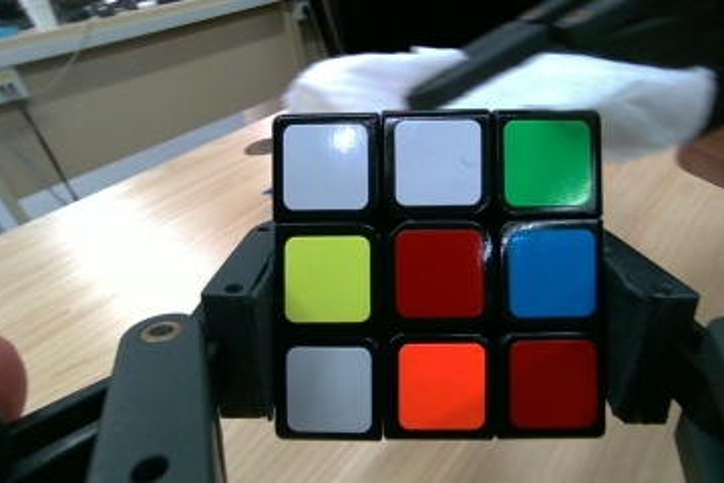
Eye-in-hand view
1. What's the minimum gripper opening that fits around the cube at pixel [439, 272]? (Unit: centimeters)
6.2 centimetres.
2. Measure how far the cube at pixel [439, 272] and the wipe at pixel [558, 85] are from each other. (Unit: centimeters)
6.6 centimetres.
